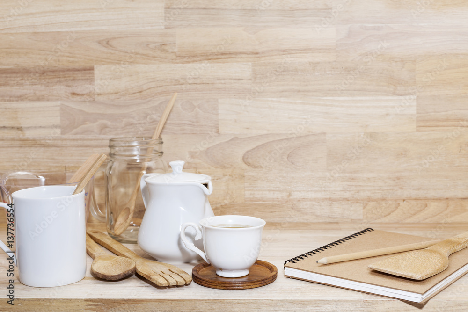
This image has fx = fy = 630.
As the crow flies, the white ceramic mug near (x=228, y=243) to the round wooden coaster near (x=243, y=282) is 5 centimetres.
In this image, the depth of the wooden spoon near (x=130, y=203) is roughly 90 centimetres.
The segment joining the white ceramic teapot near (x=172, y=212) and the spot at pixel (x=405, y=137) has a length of 40 centimetres.
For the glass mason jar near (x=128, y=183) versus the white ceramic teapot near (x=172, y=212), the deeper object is the glass mason jar.
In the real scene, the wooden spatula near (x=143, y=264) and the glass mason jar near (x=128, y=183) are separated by 18 centimetres, point to point.
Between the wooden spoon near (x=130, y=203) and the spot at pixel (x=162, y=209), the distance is 12 centimetres.
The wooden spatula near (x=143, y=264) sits 77 centimetres from the camera.
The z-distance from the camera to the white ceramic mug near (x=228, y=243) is 71 centimetres.
